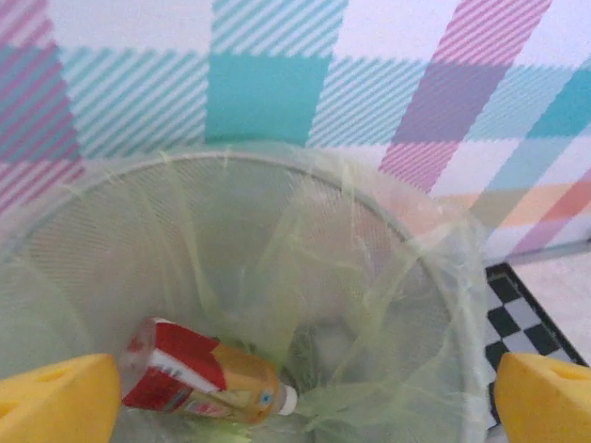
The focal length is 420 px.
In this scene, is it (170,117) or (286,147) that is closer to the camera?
(170,117)

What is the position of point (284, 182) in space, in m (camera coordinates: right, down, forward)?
(-0.008, -0.029, 0.306)

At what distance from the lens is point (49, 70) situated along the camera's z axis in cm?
24.8

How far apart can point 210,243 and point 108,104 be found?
129 millimetres

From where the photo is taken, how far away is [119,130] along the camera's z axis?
294 millimetres

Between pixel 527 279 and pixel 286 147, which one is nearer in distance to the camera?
pixel 286 147

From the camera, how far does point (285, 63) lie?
11.52 inches

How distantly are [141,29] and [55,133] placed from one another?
0.096 m

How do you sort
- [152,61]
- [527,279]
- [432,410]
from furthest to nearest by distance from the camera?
1. [527,279]
2. [152,61]
3. [432,410]

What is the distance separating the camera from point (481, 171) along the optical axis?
482mm

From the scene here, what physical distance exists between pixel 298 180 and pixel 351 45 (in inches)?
4.08

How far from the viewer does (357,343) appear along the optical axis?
0.332 m

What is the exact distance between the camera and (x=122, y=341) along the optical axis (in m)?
0.368

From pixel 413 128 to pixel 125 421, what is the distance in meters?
0.386

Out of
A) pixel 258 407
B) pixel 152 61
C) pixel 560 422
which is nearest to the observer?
pixel 560 422

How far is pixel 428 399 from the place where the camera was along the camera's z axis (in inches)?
9.27

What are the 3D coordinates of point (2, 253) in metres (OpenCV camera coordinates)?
(-0.148, 0.016, 0.213)

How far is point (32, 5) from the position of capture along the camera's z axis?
21.9cm

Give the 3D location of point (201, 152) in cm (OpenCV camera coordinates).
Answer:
(-6.5, -4.8, 29.2)

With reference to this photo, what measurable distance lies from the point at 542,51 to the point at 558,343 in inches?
15.42

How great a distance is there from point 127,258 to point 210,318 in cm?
13.0

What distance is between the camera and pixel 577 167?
54.6 centimetres

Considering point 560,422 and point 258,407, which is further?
point 258,407
